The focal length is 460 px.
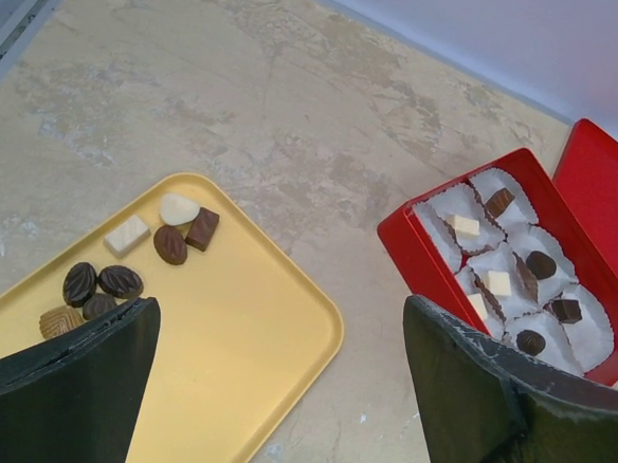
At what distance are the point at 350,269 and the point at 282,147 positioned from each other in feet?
0.483

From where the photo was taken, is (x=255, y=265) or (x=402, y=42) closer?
(x=255, y=265)

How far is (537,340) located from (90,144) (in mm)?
489

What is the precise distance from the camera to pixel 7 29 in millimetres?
452

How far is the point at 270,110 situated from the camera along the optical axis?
49.6 centimetres

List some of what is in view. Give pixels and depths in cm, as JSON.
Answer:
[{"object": "beige table", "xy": [271, 110], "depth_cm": 49.6}, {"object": "open red rectangular box", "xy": [403, 251], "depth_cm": 45.4}]

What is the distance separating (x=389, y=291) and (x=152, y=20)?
385 millimetres

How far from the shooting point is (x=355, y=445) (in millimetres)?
391

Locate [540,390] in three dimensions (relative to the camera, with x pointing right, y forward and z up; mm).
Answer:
(37, 72, -25)

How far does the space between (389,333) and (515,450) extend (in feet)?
1.238

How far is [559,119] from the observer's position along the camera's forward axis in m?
0.669

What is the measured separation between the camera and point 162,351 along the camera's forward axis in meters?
0.365

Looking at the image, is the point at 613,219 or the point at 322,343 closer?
the point at 322,343

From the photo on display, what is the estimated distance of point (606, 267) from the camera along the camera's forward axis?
492mm

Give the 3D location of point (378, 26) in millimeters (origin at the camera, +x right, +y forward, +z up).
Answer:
(94, 614, 277)

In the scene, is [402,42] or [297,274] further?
[402,42]

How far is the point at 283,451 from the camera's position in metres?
0.370

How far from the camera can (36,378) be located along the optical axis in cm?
8.0
